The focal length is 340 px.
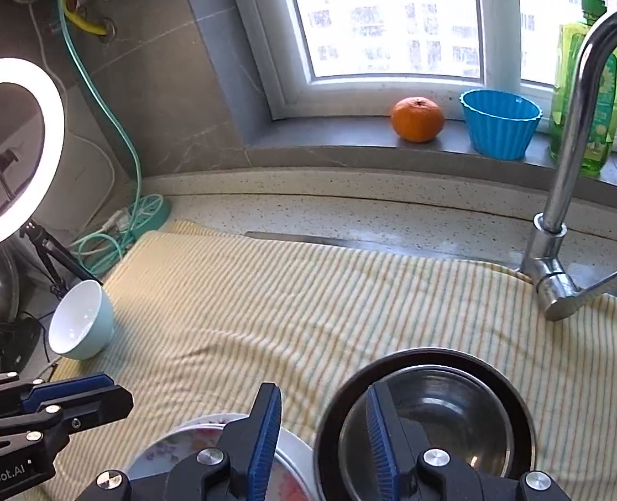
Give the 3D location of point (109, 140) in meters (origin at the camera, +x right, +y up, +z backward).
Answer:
(-0.434, 0.260, -0.639)

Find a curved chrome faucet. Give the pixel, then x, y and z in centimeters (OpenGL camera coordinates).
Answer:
[564, 175], at (21.2, 7.3, -22.6)

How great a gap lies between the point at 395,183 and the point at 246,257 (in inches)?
9.12

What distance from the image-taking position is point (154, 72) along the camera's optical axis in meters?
0.48

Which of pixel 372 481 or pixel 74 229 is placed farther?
pixel 74 229

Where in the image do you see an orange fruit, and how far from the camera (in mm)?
(418,120), 415 mm

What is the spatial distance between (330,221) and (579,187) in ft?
1.20

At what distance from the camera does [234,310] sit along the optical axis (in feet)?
1.23

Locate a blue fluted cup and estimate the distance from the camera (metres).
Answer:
[501,122], 0.344 metres

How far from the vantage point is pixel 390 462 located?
0.07 meters

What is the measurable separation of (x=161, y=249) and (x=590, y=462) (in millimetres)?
596

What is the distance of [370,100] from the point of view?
1.718ft

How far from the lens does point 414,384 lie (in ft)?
0.68

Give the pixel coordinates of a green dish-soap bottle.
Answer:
(607, 108)

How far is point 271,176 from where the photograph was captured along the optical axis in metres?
0.56

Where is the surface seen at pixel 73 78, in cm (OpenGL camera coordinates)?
(-48.8, 38.5, -52.6)

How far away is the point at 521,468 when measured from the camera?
5.72 inches

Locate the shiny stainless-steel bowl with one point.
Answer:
(437, 434)

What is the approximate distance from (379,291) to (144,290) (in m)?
0.32

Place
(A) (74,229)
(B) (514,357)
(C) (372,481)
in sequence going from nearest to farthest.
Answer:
(C) (372,481)
(B) (514,357)
(A) (74,229)

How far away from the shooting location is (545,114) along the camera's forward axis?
40.8 centimetres

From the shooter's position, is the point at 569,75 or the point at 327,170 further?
the point at 327,170
